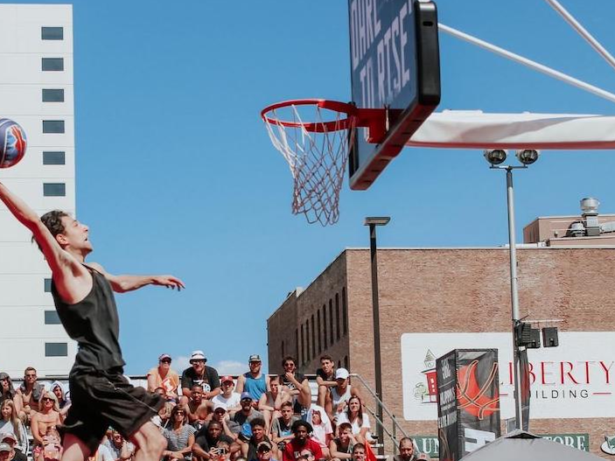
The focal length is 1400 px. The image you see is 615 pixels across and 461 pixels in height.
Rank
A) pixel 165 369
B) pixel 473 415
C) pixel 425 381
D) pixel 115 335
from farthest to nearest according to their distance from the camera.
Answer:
pixel 425 381, pixel 473 415, pixel 165 369, pixel 115 335

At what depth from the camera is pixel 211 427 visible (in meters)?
17.5

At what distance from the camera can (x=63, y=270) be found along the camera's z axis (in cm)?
824

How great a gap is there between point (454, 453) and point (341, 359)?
34489 millimetres

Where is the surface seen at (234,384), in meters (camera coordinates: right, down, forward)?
(-0.99, 2.11, 19.14)

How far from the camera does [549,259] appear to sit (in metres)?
59.6

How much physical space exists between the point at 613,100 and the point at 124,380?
424 cm

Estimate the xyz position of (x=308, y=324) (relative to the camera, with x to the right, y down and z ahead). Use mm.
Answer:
(41, 4461, 66746)

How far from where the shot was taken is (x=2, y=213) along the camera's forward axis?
74.5 metres

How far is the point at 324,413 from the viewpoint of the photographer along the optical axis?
19099 millimetres

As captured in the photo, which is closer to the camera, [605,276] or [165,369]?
[165,369]

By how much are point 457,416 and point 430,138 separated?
15.5 m

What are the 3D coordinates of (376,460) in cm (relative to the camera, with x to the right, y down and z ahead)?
(98, 325, 1972)

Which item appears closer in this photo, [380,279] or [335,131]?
[335,131]

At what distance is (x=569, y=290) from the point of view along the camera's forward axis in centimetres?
5928

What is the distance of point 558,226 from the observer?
73.3 meters

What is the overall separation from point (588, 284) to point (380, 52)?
5059 centimetres

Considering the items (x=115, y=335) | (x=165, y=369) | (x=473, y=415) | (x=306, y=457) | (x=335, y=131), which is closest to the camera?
(x=115, y=335)

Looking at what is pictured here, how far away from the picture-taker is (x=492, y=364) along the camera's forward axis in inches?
1234

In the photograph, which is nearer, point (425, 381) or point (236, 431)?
point (236, 431)

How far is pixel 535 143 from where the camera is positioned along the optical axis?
1007 centimetres

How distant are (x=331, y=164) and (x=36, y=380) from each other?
373 inches

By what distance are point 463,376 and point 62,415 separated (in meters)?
11.3
